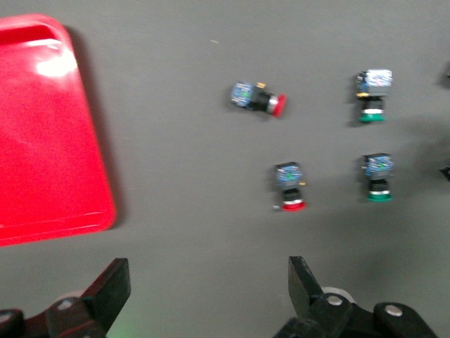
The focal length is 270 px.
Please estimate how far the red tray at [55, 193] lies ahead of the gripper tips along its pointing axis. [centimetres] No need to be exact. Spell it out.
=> thirty centimetres
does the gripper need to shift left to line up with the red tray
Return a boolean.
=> true
